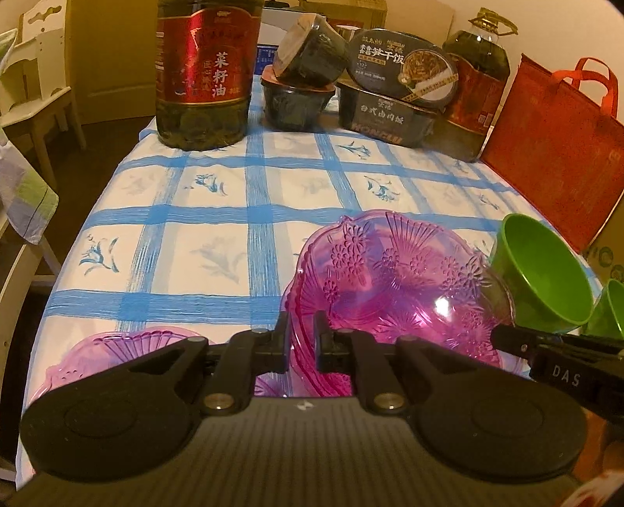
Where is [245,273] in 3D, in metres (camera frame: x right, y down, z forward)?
(-0.052, 0.024, 0.257)

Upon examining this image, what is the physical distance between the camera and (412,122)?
1.554ft

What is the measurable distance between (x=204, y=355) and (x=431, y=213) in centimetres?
36.3

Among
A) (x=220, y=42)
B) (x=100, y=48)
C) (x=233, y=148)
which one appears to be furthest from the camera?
(x=100, y=48)

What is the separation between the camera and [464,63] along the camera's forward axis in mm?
418

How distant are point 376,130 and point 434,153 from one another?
0.433 feet

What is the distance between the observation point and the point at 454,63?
16.24 inches

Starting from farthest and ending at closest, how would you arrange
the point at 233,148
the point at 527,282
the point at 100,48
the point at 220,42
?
the point at 100,48 > the point at 233,148 > the point at 220,42 > the point at 527,282

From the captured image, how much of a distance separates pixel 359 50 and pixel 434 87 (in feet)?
0.500

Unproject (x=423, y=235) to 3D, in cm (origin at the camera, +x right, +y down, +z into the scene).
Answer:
(10.0, -1.0, 23.0)

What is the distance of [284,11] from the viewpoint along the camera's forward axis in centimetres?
64.2

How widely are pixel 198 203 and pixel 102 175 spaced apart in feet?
3.814

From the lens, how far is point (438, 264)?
22.9cm

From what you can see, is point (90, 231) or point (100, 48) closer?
point (90, 231)

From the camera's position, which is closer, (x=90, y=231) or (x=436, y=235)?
(x=436, y=235)

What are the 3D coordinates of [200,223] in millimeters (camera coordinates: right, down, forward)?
(-109, -25, 292)

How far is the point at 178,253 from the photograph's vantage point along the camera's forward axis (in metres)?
0.259

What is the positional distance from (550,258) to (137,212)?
19.51 inches

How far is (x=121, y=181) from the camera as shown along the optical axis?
0.326m

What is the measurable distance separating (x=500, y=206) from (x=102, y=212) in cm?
60.9

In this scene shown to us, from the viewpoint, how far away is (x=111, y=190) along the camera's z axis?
31.2 centimetres

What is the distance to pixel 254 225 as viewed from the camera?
30.1cm

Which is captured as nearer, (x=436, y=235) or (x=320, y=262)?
(x=320, y=262)
